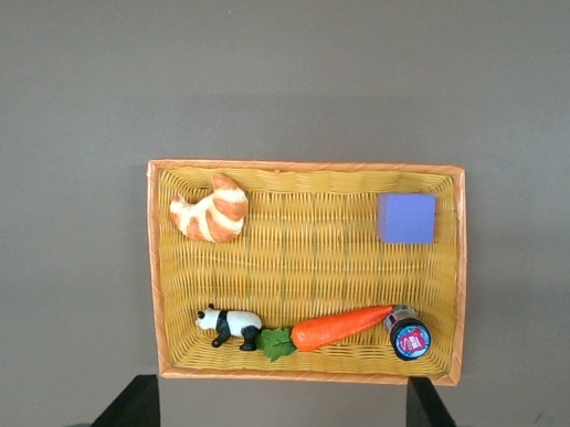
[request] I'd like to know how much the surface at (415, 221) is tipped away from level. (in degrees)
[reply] 1°
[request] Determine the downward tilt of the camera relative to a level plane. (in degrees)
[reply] 85°
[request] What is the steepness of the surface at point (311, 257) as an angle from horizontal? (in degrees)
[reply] 1°
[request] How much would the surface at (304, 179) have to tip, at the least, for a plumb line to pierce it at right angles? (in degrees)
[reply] 63°
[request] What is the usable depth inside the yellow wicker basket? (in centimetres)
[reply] 6.3 centimeters
